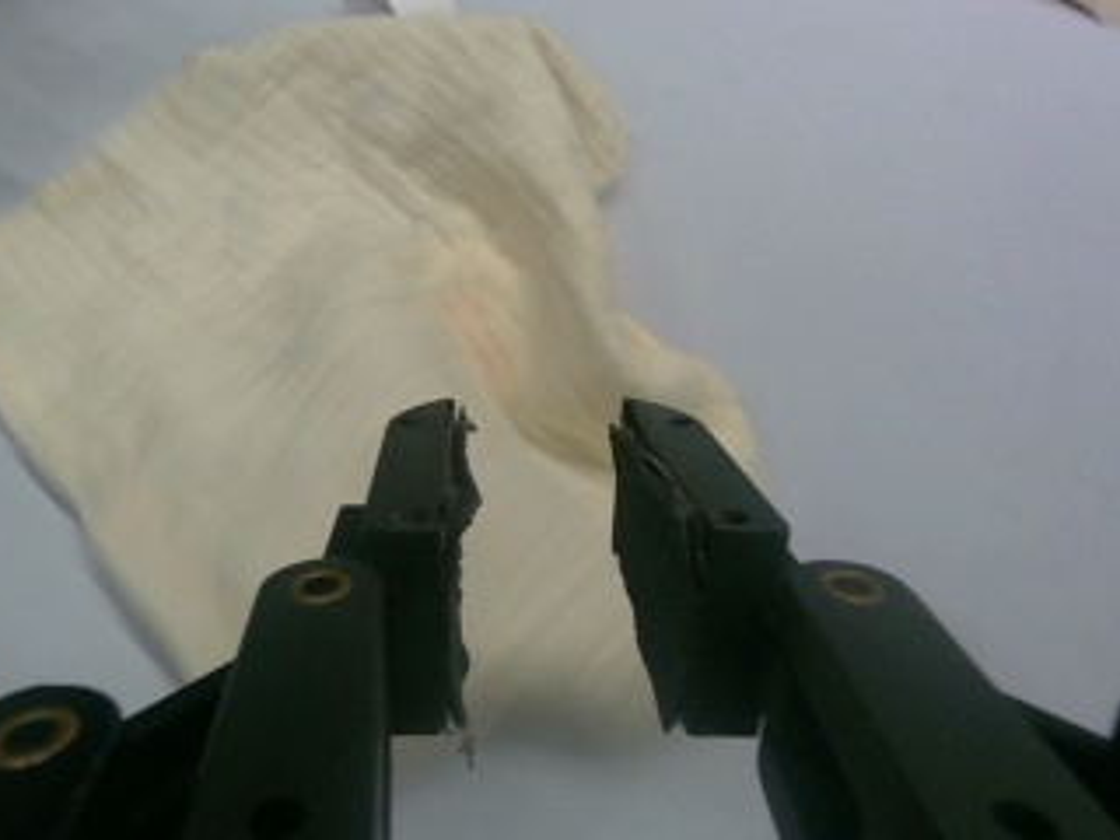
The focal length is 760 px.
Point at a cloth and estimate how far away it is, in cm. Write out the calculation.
Pixel: (313, 264)
Edge pixels: (131, 603), (612, 264)
Size in the image = sqrt((612 - 131)^2 + (603 - 264)^2) = 588 px
True size: about 18.8 cm
Depth = focal length * true size / size in the image = 760 * 18.8 / 588 = 24.3 cm
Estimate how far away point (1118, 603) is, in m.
0.21
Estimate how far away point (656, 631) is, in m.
0.09
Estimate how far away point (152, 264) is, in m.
0.27
